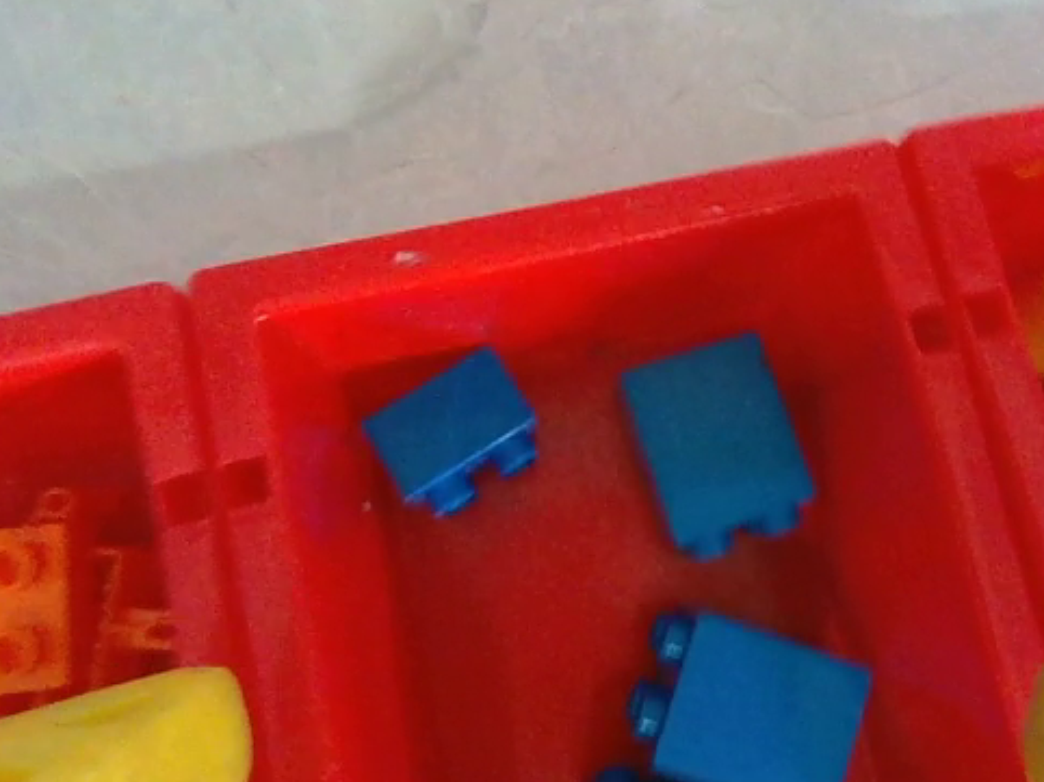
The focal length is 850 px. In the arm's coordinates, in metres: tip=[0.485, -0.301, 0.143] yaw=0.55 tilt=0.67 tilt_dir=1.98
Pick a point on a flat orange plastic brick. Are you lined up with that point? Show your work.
Flat orange plastic brick: at (1, 607)
Where the gripper would land if lowered straight down: (580, 638)
Offset right in the image: about -0.113 m
Offset up in the image: about 0.009 m
Image right, in the arm's axes = (cos(yaw), sin(yaw)) = (cos(0.55), sin(0.55)) = (0.853, 0.523)
Image up, in the arm's axes = (-sin(yaw), cos(yaw)) = (-0.523, 0.853)
Move = offset right * image right + offset up * image up = -0.113 * (0.853, 0.523) + 0.009 * (-0.523, 0.853) = (-0.101, -0.051) m
New position = tip + move = (0.485, -0.301) + (-0.101, -0.051) = (0.384, -0.352) m
Distance to move = sqrt((-0.101)^2 + (-0.051)^2) = 0.113 m
Lined up (within 0.02 m)? 0.113 >= 0.02, so no
